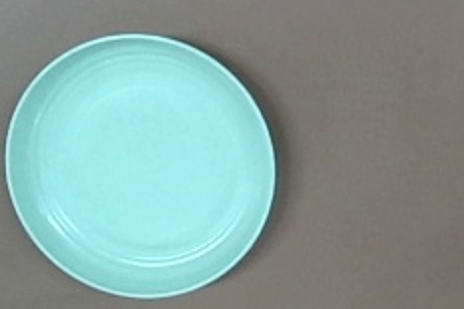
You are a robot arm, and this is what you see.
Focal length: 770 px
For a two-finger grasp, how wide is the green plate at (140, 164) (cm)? 19.9 centimetres, roughly.
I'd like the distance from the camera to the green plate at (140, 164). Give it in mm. Roughly 582 millimetres from the viewpoint.
